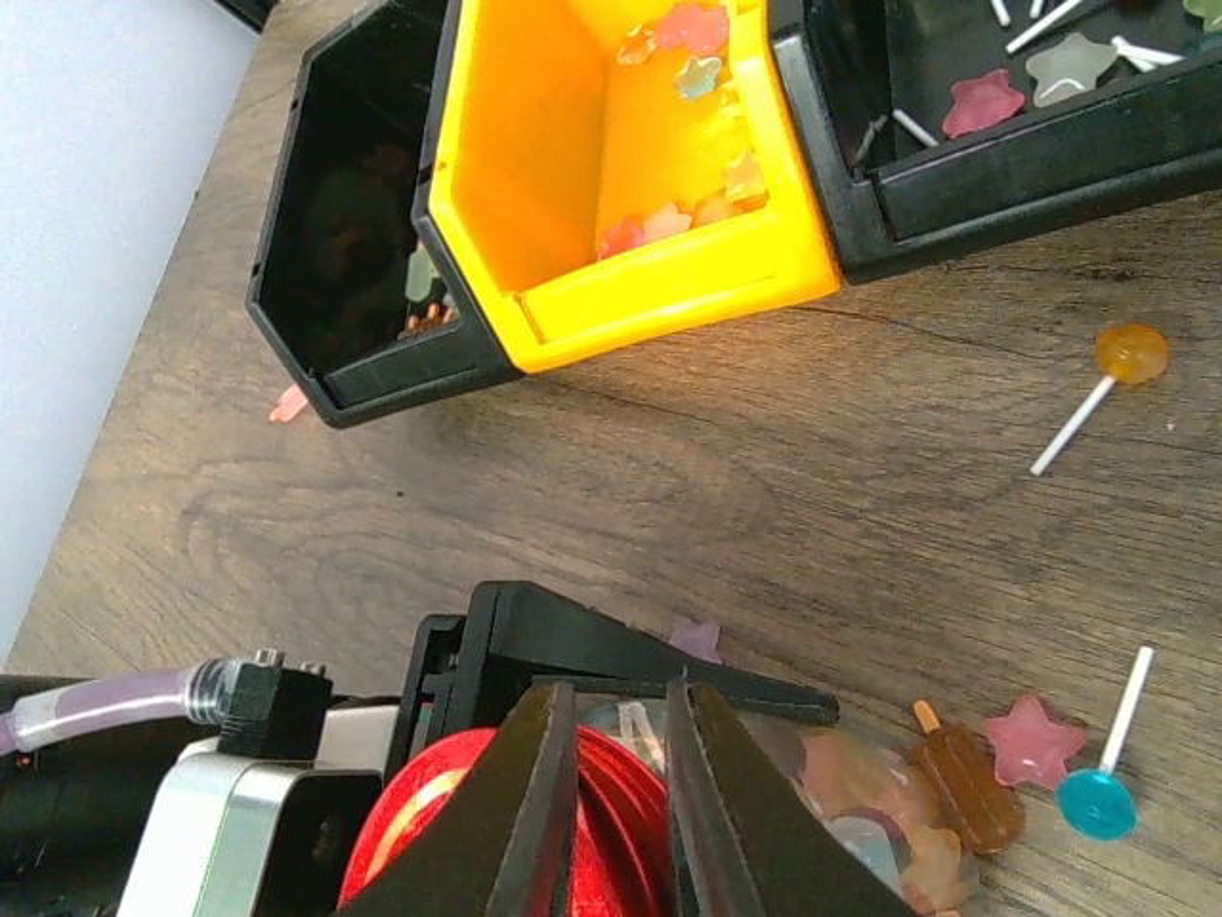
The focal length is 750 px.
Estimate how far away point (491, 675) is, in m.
0.176
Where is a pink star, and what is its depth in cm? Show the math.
Location: (1033, 740)
Endpoints: (1000, 783), (1048, 714)
Size in the image = sqrt((1048 - 1000)^2 + (783 - 714)^2) = 84 px
Physical size: about 2.0 cm
Distance from the camera = focal length * physical size / size in the image = 750 * 2.0 / 84 = 17.9 cm
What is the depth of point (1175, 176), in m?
0.165
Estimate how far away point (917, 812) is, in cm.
15.7
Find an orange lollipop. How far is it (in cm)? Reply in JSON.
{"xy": [1127, 354], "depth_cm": 17.6}
